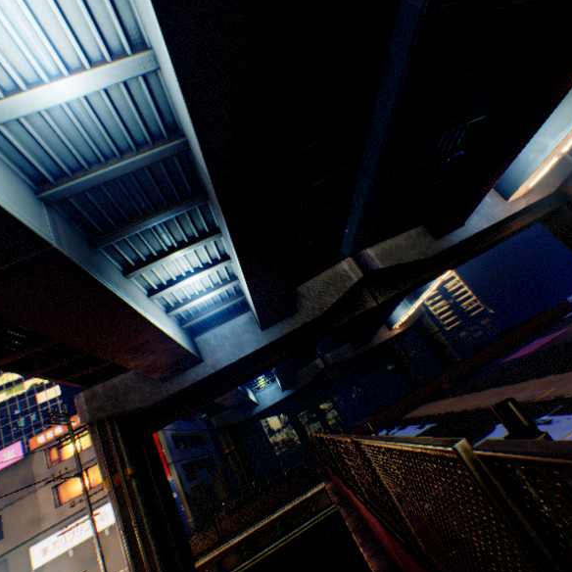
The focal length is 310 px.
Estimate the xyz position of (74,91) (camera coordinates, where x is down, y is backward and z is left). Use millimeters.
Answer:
(-3271, -5383, 3570)

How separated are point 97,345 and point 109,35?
8022mm

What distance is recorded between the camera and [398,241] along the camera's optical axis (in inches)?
718

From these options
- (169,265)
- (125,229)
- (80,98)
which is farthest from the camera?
(169,265)

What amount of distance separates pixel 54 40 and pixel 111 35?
33.5 inches

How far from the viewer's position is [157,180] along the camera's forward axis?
26.2ft

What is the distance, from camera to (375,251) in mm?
18004

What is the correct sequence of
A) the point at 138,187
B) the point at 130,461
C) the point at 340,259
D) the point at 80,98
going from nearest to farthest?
the point at 80,98 < the point at 138,187 < the point at 130,461 < the point at 340,259

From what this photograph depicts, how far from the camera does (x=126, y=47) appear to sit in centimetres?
547

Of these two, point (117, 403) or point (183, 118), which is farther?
point (117, 403)

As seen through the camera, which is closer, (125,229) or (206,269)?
(125,229)

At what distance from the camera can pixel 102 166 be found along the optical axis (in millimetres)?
6907

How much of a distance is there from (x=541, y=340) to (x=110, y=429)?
24039 millimetres

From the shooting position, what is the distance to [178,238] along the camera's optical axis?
10.1 metres

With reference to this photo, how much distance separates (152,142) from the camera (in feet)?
23.0

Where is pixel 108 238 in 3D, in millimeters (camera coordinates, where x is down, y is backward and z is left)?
(-1225, -8195, 4647)

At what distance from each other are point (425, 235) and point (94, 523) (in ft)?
74.5

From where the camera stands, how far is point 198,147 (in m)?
6.03

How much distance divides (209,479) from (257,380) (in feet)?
40.4

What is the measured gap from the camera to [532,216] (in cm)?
2040

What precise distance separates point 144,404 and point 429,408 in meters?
15.2

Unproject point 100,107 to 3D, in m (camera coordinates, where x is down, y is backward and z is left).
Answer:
(-3.41, -6.10, 3.56)
